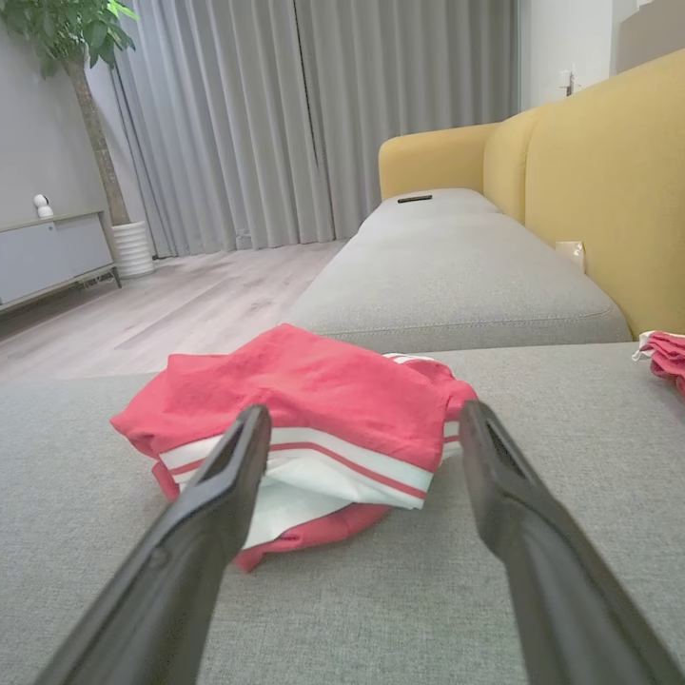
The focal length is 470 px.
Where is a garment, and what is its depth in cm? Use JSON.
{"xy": [363, 405], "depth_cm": 22.4}
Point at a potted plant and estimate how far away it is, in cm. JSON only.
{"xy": [72, 29], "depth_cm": 276.6}
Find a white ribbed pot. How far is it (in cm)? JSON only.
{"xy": [131, 236], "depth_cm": 330.4}
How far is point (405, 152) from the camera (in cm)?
276.0
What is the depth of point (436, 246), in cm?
103.5
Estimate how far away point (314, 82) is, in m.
3.45
